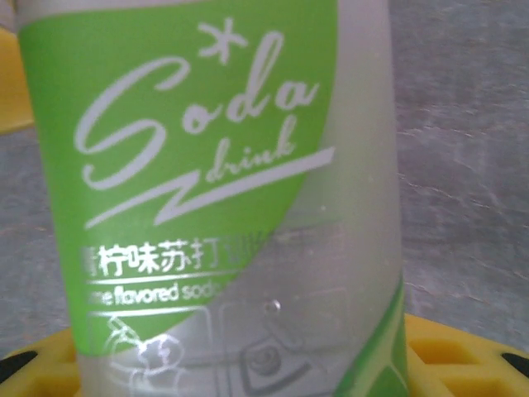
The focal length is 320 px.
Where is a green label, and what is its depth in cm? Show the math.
Location: (180, 115)
Edges: (50, 190), (319, 141)
Apparent size = sqrt((319 - 50)^2 + (190 - 141)^2) = 273 px
Physical size ≈ 4.6 cm
Depth = focal length * physical size / apparent size = 320 * 4.6 / 273 = 5.4 cm
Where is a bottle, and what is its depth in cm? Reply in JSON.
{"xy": [217, 134], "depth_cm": 5.2}
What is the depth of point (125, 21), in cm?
5.0
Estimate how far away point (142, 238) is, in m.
0.051
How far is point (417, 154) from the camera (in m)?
0.246
